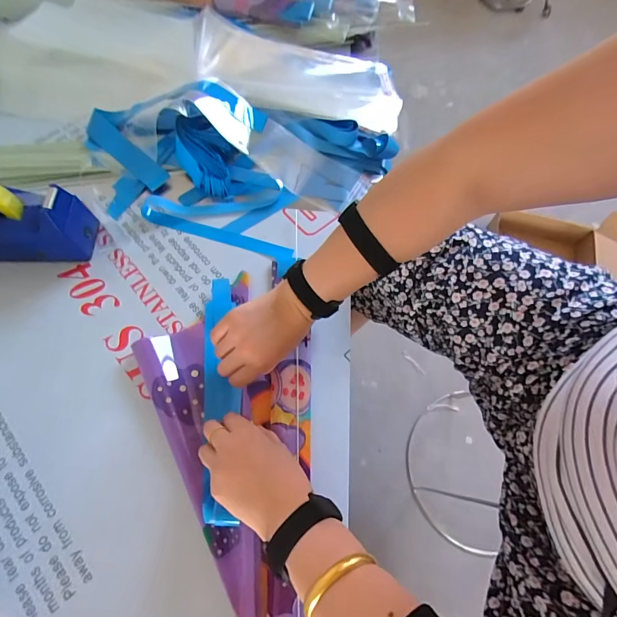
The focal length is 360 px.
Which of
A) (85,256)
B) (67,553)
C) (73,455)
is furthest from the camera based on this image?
(85,256)

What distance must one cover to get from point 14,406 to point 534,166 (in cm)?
59.5

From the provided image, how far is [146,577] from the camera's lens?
0.397 metres

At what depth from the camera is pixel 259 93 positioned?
24.18 inches

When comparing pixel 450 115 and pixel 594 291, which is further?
pixel 450 115

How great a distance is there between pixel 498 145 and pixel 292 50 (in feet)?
1.840

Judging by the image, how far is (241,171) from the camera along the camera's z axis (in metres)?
0.596

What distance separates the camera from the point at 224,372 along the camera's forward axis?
411 mm

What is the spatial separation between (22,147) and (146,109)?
0.226m

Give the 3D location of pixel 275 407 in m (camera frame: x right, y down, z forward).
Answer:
(-0.040, 0.120, 0.445)

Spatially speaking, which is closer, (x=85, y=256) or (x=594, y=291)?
(x=594, y=291)

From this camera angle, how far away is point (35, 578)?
383 millimetres

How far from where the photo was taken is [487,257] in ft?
1.475

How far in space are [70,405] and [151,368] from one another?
118mm

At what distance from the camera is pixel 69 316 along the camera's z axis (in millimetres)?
499

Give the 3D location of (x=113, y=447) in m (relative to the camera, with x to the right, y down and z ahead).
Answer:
(-0.241, 0.172, 0.448)

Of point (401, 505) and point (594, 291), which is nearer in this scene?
point (594, 291)

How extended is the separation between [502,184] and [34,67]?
0.851 meters

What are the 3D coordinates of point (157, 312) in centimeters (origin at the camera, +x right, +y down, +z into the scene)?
(-20.9, 0.5, 49.9)

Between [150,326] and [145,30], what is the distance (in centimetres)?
59.4

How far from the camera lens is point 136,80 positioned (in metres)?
0.650

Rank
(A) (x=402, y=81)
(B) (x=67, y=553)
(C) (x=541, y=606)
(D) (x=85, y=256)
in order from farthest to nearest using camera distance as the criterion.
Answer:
1. (A) (x=402, y=81)
2. (D) (x=85, y=256)
3. (B) (x=67, y=553)
4. (C) (x=541, y=606)

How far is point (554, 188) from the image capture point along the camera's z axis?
0.241 metres
